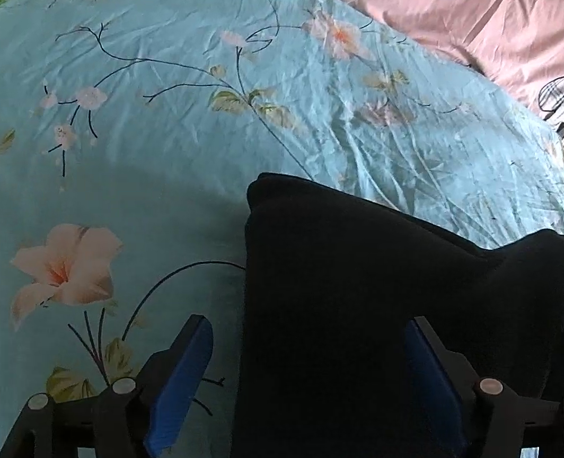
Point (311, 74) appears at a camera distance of 33.3 cm.
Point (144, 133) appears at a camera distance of 21.2 cm.
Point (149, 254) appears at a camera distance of 17.2 cm.
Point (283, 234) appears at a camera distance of 15.5 cm.
